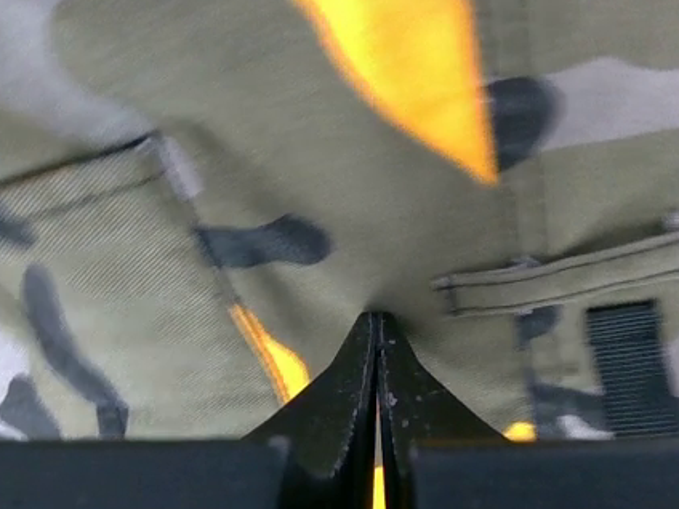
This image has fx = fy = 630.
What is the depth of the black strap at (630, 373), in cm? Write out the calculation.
Real span ≈ 1.5 cm
Endpoints: (600, 380), (665, 366)
Apparent span = sqrt((665 - 600)^2 + (380 - 366)^2) = 66 px
Distance from the camera = focal length * real span / apparent span = 630 * 1.5 / 66 = 14.3 cm
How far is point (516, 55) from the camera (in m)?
0.123
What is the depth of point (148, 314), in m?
0.161
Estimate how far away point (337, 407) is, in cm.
9.1
